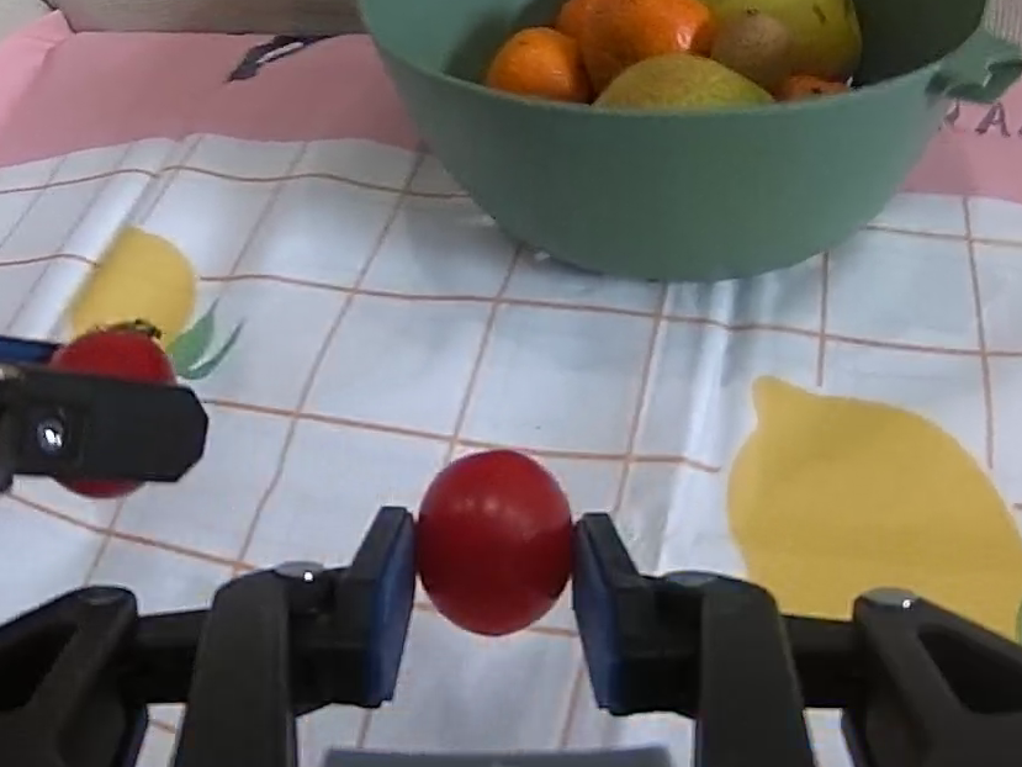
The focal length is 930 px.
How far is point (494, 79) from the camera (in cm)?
30.6
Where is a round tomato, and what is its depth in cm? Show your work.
Position in the image: (493, 523)
Edges: (494, 451), (494, 635)
Apparent size = 635 - 451 = 184 px
Actual size ~ 3.0 cm
Depth = focal length * actual size / apparent size = 930 * 3.0 / 184 = 15.2 cm
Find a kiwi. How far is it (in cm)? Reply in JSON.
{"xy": [753, 40], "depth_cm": 26.5}
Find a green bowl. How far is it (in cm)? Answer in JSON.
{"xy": [665, 195], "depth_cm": 22.6}
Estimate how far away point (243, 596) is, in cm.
9.4
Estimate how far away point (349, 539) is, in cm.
23.9
